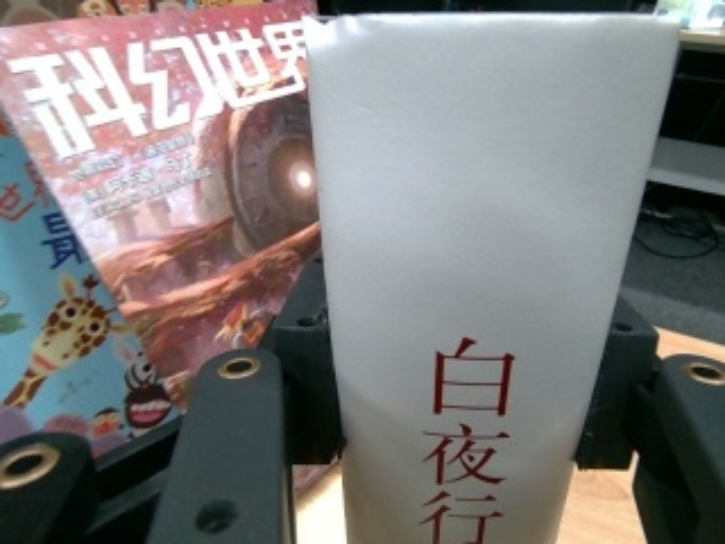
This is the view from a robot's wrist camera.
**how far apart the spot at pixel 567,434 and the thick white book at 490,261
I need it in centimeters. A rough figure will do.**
3

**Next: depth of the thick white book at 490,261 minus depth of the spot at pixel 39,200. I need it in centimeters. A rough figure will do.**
-18

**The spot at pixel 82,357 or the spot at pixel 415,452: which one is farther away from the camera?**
spot at pixel 82,357

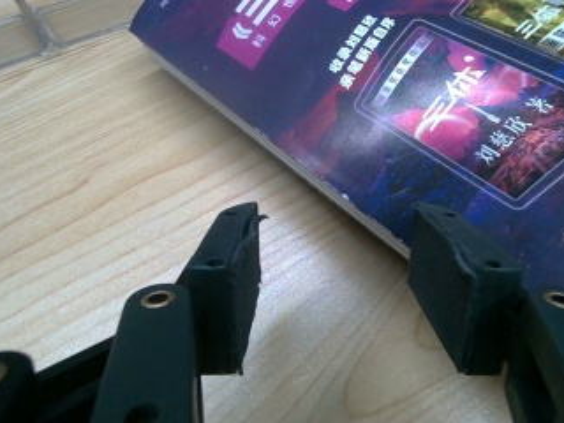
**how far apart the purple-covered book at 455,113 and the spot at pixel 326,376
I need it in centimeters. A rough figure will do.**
8

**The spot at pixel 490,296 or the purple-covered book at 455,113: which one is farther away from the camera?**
purple-covered book at 455,113

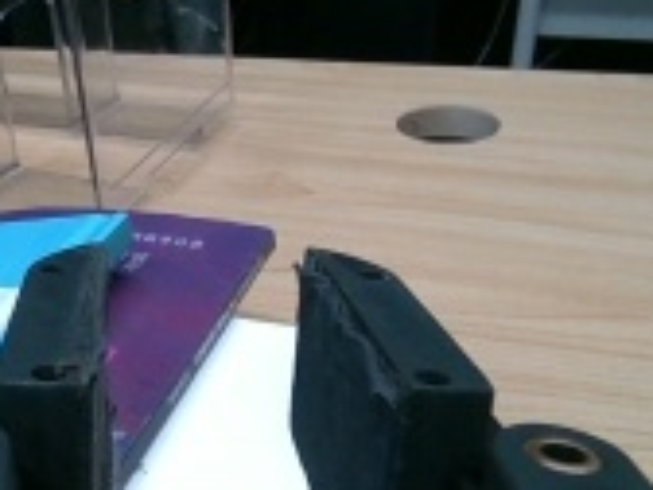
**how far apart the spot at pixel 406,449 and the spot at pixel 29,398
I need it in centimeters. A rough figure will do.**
3

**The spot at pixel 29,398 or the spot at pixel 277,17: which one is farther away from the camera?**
spot at pixel 277,17

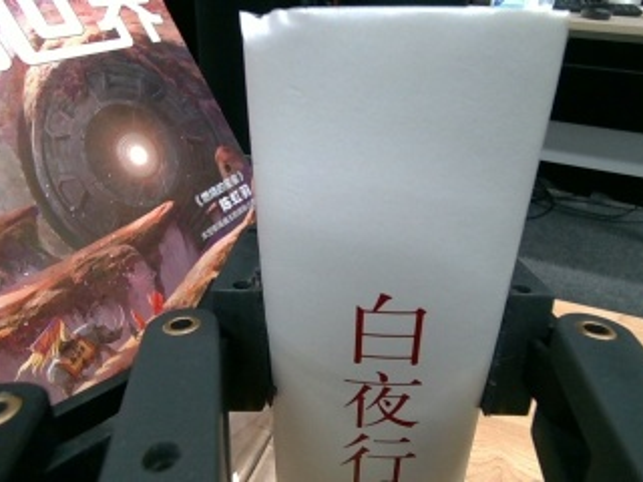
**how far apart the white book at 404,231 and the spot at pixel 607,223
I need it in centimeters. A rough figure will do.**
197

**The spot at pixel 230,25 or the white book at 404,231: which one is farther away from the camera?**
spot at pixel 230,25

